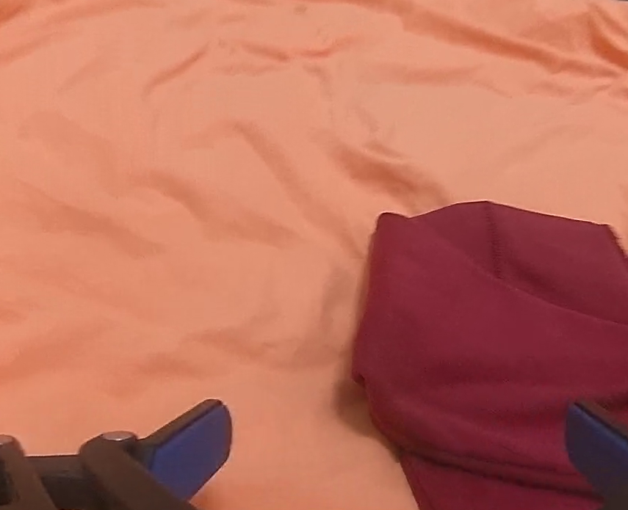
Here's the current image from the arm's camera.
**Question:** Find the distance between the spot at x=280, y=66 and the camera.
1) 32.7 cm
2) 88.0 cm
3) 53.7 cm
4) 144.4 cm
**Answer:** 3

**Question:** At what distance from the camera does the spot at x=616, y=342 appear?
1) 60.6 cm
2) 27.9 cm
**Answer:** 2

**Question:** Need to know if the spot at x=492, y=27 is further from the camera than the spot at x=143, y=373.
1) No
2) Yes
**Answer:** 2

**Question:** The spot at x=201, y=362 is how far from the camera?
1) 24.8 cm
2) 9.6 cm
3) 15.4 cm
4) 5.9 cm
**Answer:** 1

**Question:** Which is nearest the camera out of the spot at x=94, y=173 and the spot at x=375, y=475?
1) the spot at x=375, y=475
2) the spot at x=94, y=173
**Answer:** 1

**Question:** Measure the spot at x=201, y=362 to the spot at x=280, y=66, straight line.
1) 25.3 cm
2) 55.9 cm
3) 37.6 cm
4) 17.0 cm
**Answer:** 3

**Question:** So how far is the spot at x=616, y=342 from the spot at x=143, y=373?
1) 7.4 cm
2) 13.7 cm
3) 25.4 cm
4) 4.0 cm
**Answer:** 3

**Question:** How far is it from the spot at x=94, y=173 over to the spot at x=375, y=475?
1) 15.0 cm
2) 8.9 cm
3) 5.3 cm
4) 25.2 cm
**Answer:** 4

